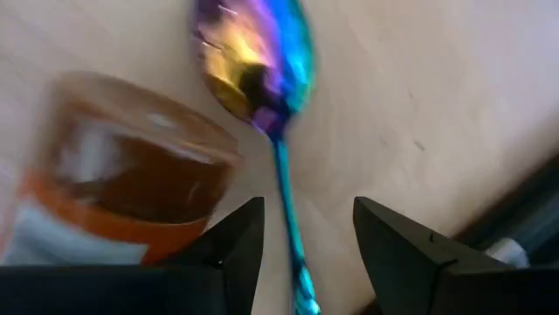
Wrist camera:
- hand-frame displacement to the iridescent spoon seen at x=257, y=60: left 2 cm, then up 5 cm, then back 0 cm
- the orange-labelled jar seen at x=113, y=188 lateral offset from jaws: left 5 cm
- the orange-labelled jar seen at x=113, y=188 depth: 6 cm
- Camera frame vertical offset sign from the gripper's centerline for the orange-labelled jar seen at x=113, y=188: up
